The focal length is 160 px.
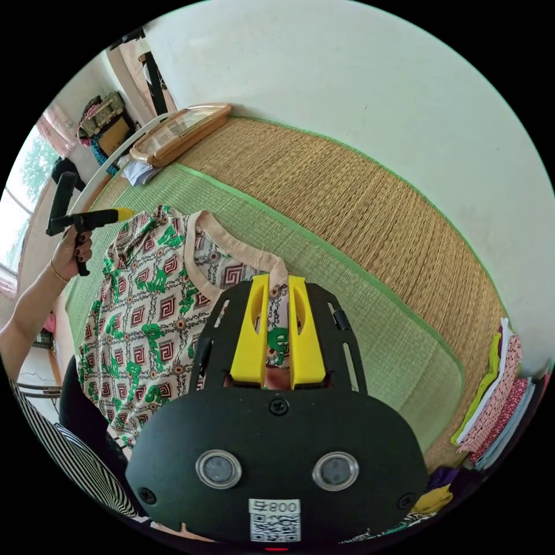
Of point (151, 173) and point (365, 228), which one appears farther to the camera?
point (151, 173)

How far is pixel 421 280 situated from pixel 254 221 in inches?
12.87

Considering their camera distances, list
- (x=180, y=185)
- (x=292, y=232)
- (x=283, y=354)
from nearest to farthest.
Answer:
(x=283, y=354) < (x=292, y=232) < (x=180, y=185)

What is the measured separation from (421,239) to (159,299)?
52.8 cm

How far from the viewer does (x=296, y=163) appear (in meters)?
0.307

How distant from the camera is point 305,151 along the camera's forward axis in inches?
12.45

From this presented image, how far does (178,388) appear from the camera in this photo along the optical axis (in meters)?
0.218

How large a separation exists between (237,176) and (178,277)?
9.72 inches

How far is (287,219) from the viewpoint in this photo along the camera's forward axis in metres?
0.273

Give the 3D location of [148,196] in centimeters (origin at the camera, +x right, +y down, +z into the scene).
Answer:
(-36.9, -23.9, 33.1)

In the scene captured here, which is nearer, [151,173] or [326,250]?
[326,250]

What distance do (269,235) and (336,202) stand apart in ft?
0.475

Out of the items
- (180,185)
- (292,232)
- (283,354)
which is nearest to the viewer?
(283,354)

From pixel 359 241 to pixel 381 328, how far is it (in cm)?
14.7

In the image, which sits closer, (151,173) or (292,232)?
(292,232)

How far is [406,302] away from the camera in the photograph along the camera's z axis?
0.225 m

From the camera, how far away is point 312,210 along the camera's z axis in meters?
0.275

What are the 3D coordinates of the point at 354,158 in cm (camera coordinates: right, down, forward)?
(18.1, -30.0, 30.3)

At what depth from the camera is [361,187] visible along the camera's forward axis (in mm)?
281

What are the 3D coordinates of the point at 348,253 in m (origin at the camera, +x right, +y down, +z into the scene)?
(0.114, -0.047, 0.251)

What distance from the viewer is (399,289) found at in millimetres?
231

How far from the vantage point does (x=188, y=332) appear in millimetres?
241

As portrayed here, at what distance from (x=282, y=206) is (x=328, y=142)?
0.845 feet
